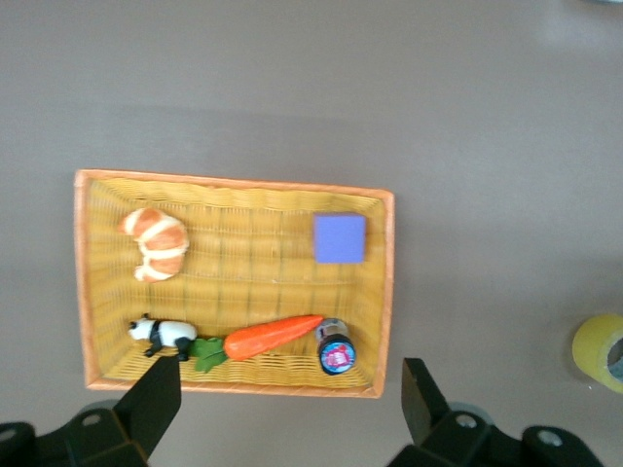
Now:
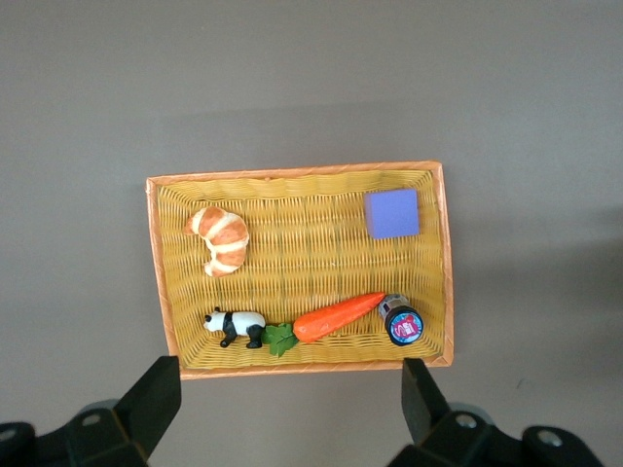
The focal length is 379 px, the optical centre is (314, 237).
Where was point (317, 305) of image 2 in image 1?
[253, 321]
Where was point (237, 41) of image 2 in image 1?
[198, 35]
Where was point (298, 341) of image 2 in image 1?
[228, 357]
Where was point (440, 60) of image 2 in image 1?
[406, 87]
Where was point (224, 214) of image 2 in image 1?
[162, 218]
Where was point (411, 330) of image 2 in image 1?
[343, 360]
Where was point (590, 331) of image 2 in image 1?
[518, 371]
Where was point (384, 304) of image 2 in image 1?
[321, 328]
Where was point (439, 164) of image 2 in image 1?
[391, 195]
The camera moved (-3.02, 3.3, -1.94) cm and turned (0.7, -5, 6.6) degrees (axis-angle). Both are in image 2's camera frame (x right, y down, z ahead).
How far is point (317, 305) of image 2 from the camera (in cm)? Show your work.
In image 1: (253, 321)
Lens distortion: small
Without the rotation = (253, 321) rotated by (-0.7, 5, -6.6) degrees = (297, 330)
Shift in y = 330 - 305 = 25 px
Pixels from centre = 330 - 237 = 93 px
Depth = (focal length * move down - pixels from centre * move ahead) / shift = (379 * 3.3 - 93 * (-1.94)) / 25 = (1250.7 - (-180.42)) / 25 = 1431.12 / 25 = 57.2 cm
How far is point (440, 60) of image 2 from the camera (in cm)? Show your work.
In image 1: (406, 87)
Lens distortion: small
Without the rotation = (406, 87) rotated by (-0.7, 5, -6.6) degrees = (423, 77)
Shift in x = 423 - 440 = -17 px
Pixels from centre = 423 - 314 = 109 px
Depth = (focal length * move right - pixels from centre * move ahead) / shift = (379 * (-3.02) - 109 * (-1.94)) / (-17) = (-1144.58 - (-211.46)) / (-17) = -933.12 / (-17) = 54.9 cm
